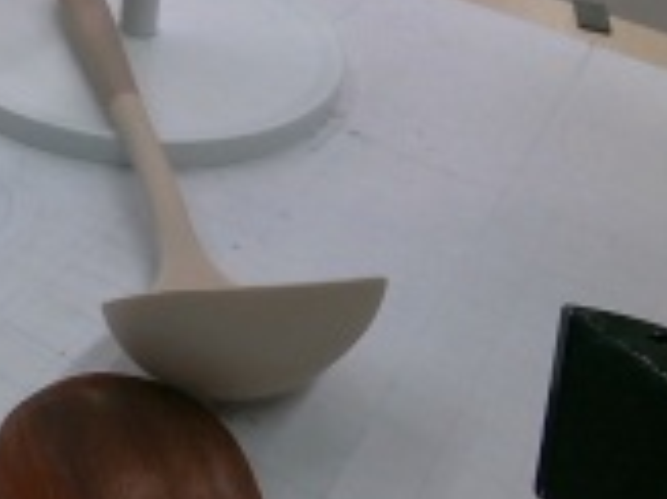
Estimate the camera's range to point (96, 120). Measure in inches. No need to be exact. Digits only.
15

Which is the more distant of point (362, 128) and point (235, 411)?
point (362, 128)

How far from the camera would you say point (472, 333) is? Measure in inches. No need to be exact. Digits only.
13

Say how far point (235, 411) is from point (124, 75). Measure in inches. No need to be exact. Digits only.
7

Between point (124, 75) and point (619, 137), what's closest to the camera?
point (124, 75)

